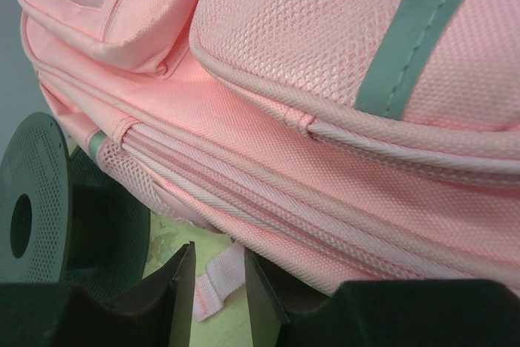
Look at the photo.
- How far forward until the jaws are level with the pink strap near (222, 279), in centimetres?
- It's 1.7 cm.
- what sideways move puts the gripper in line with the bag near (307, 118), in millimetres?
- Roughly 23 mm to the right for the bag near (307, 118).
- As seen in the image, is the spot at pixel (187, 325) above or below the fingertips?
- The spot at pixel (187, 325) appears below the fingertips in the image.
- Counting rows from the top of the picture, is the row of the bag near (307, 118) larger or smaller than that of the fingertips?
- The row number is smaller for the bag near (307, 118).
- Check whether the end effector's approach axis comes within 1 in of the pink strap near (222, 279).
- No
